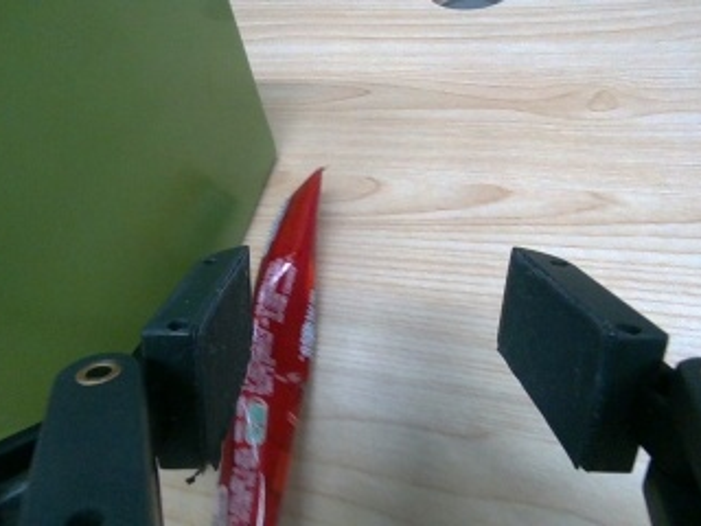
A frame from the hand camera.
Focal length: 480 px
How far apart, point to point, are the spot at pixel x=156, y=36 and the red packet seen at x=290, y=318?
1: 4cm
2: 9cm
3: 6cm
2: 9cm
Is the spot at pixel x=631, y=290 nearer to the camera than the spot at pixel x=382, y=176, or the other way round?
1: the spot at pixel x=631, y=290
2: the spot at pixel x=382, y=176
1: the spot at pixel x=631, y=290
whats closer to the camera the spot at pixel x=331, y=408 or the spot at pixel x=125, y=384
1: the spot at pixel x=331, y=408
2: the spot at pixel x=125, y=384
2: the spot at pixel x=125, y=384
